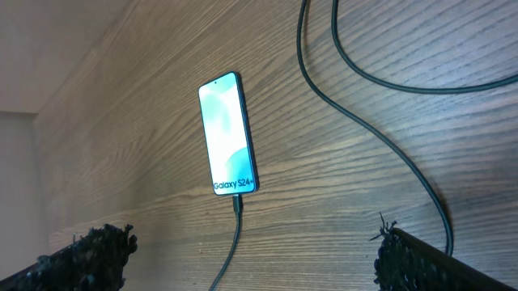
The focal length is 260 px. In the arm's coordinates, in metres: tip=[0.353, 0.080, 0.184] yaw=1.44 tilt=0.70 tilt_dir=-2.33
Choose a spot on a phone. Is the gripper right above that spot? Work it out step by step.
Phone: at (222, 96)
Going straight down, the gripper lands at: (370, 174)
Error right in the picture ≈ -0.189 m
Error up in the picture ≈ 0.089 m
Picture right, in the arm's axes = (cos(yaw), sin(yaw)) = (cos(1.44), sin(1.44)) = (0.130, 0.991)
Picture up, in the arm's axes = (-sin(yaw), cos(yaw)) = (-0.991, 0.130)
Move = error right × picture right + error up × picture up = -0.189 × (0.130, 0.991) + 0.089 × (-0.991, 0.130) = (-0.113, -0.176) m
Goal = tip + move = (0.353, 0.080) + (-0.113, -0.176) = (0.240, -0.096) m
Distance to move = √((-0.113)² + (-0.176)²) = 0.209 m
Lined up (within 0.02 m)? 0.209 ≥ 0.02, so no
